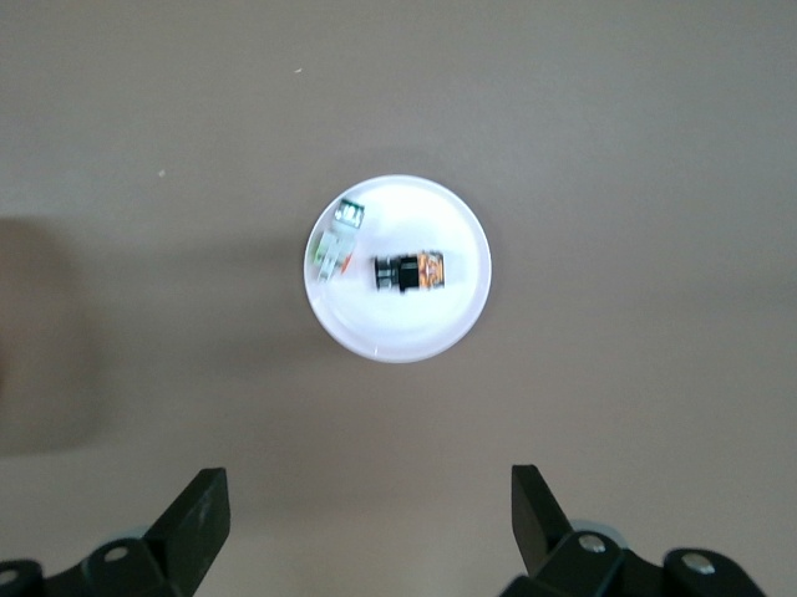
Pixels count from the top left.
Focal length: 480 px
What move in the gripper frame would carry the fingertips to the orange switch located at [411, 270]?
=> right 2.4 centimeters, then up 5.3 centimeters, then forward 31.5 centimeters
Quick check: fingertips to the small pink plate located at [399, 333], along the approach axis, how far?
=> 34.2 centimeters
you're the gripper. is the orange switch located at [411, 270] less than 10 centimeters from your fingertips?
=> no
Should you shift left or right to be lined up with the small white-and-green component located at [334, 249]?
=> left
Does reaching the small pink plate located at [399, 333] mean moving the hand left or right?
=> right
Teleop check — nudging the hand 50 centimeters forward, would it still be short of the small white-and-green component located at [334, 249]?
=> no
